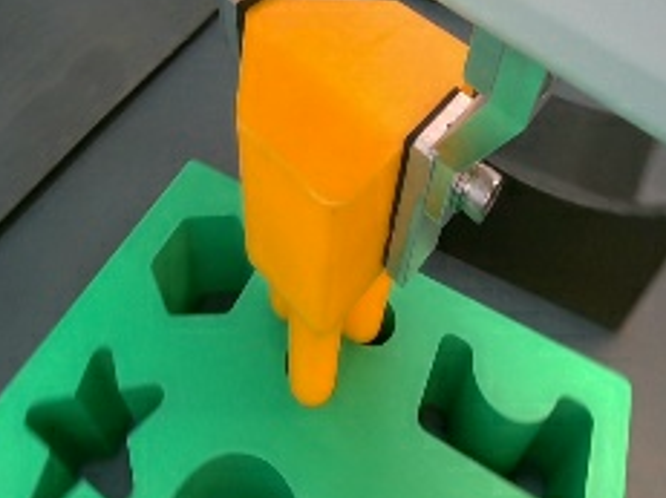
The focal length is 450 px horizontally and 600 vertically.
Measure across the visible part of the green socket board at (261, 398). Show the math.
True size ≈ 26.0 cm
Edges: (1, 398), (627, 398)
Size in pixels = 627 - 1 = 626 px
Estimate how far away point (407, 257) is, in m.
0.129
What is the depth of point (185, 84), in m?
0.390
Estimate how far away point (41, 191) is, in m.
0.329
